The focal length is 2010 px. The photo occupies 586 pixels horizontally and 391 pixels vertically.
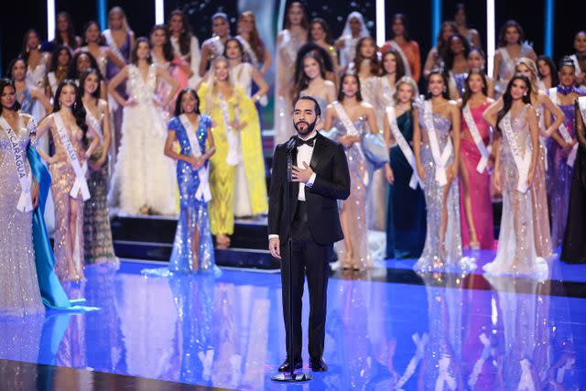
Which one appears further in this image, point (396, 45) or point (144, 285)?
point (396, 45)

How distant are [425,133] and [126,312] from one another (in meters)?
4.67

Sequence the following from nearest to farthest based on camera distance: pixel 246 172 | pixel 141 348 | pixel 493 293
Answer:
1. pixel 141 348
2. pixel 493 293
3. pixel 246 172

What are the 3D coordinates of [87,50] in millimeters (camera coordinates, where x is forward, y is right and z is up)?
(19922, -2038, 1434)

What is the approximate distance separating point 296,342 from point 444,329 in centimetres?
235

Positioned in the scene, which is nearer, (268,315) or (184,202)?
(268,315)

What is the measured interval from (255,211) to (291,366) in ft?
34.6

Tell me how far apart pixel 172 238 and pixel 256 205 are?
1139mm

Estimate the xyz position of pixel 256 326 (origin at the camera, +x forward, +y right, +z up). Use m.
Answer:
(12.48, -0.22, -0.81)

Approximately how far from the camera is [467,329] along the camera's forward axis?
12.1 meters

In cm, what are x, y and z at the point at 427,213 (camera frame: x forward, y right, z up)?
(1781, 119, -16)

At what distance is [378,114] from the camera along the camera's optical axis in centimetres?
1966

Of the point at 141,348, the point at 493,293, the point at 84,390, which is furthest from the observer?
the point at 493,293

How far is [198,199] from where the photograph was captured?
1709cm

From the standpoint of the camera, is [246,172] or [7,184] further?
[246,172]

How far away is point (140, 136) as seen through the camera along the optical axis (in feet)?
68.2

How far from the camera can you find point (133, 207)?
2064cm

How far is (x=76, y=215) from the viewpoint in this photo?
1672 cm

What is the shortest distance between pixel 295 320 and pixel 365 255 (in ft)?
25.7

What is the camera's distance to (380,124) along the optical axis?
19500 millimetres

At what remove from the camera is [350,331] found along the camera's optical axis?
12086mm

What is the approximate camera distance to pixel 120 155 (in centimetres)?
2091

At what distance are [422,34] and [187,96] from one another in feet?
26.1
